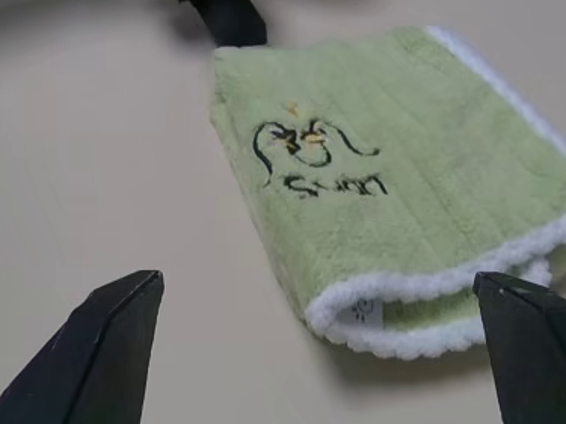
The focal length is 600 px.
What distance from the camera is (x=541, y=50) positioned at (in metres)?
0.359

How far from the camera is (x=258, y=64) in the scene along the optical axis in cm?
28.2

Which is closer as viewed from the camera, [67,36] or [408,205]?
[408,205]

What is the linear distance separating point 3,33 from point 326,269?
0.270m

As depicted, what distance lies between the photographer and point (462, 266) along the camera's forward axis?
210 millimetres

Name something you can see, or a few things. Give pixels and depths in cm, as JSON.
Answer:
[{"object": "table", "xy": [53, 154], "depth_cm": 27.4}, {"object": "towel", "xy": [382, 204], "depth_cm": 22.3}]

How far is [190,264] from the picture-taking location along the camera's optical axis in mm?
231

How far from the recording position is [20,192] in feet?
0.837

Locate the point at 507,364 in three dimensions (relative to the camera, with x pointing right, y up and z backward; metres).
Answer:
(0.040, -0.027, -0.106)

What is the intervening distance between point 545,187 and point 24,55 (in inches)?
11.02

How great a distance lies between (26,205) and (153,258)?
0.214ft

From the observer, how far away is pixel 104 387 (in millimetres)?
89

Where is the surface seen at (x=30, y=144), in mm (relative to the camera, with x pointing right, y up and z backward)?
(-121, 32, -279)

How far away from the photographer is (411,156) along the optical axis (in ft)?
0.795

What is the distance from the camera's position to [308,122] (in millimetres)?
252

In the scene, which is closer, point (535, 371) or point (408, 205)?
point (535, 371)

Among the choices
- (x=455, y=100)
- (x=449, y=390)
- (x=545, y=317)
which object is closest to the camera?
(x=545, y=317)

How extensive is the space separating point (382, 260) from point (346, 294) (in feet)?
0.079
